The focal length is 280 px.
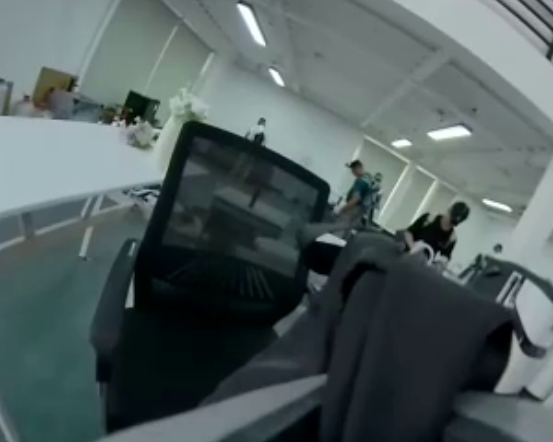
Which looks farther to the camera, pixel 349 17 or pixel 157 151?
pixel 349 17

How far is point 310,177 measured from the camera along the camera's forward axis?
34.62 inches

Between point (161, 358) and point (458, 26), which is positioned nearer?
point (161, 358)

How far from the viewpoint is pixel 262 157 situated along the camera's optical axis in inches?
32.35

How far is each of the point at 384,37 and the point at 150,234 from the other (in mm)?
3121

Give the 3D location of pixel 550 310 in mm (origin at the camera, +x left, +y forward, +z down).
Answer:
(-1670, 1145, 556)

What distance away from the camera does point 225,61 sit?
5140 millimetres

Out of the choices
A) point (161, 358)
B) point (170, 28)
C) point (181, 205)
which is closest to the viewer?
point (161, 358)

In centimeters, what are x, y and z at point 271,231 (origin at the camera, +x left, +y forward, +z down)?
(1.4, 83.5, 3.0)

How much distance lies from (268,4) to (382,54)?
1462mm

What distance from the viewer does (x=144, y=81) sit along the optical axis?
184.67 inches

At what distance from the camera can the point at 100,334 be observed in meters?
0.398

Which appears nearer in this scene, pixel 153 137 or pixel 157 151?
pixel 157 151

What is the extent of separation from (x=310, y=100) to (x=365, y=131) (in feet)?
3.927

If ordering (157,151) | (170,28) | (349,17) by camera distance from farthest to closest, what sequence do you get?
(170,28)
(349,17)
(157,151)

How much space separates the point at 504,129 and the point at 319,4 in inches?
107.27

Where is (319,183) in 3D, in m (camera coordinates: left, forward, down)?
(-0.137, 0.890, -0.124)

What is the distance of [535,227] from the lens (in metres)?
1.764

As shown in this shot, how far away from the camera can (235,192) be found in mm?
795

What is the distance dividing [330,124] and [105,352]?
528.8cm

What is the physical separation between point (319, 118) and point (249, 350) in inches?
195.97

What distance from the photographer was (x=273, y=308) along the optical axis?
33.67 inches

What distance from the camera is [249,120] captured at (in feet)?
17.425
